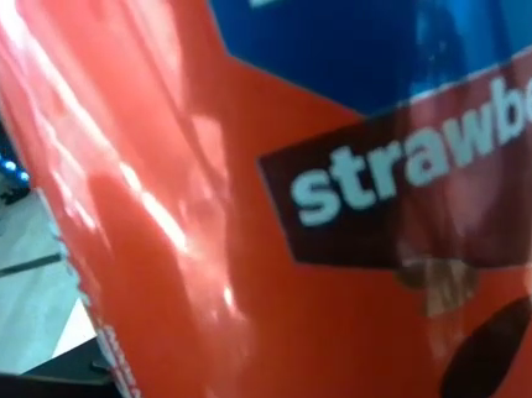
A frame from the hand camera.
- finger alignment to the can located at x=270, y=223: Left by 0.5 inches / up by 1.5 inches
